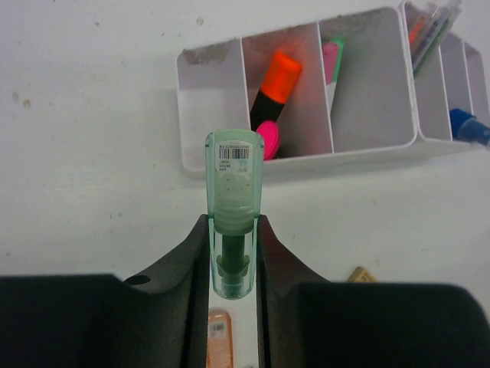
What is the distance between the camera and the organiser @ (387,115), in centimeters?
~20.8 centimeters
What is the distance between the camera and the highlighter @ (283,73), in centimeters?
~23.2 centimeters
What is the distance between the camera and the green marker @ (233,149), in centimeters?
~13.5 centimeters
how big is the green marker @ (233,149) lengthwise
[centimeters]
~8.1 centimeters
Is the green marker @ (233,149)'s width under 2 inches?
Yes
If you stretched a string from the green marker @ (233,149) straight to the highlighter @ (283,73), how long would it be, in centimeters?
~12.5 centimeters
